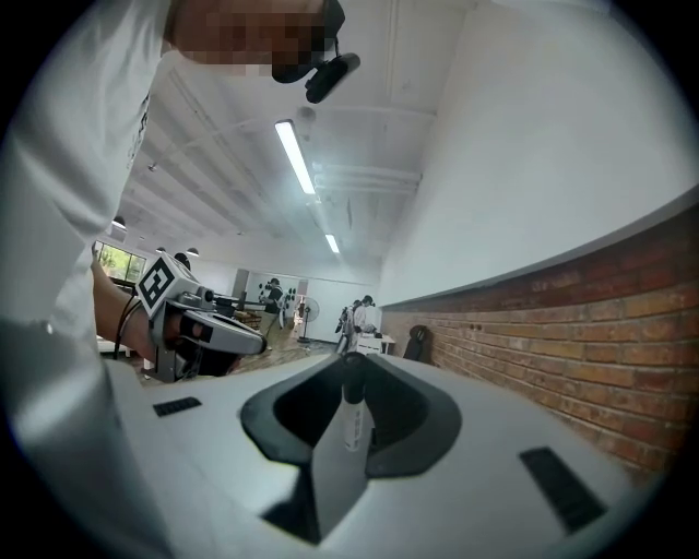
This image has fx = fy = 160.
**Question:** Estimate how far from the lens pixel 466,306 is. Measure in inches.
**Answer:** 36.4 inches

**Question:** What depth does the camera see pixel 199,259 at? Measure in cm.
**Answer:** 479.1 centimetres

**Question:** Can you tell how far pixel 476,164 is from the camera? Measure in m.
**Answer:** 0.655 metres

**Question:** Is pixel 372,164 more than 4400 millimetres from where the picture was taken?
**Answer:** no

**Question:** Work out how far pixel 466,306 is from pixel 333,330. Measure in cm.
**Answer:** 445.6 centimetres

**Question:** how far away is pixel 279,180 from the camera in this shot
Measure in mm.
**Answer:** 2719 millimetres

